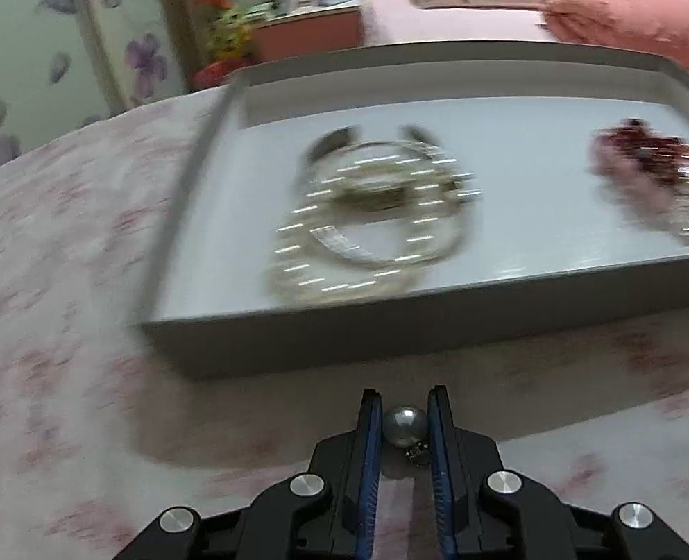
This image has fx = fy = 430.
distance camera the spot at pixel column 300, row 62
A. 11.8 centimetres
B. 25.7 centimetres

B

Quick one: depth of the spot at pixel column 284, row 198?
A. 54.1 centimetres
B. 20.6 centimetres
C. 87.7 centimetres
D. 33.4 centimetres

B

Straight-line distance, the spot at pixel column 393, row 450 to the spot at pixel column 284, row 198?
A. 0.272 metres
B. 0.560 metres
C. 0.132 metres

C

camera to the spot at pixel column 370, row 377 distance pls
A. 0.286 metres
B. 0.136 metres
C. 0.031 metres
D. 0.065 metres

B

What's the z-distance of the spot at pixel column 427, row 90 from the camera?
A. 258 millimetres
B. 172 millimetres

A

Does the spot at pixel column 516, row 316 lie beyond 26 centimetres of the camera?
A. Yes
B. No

B

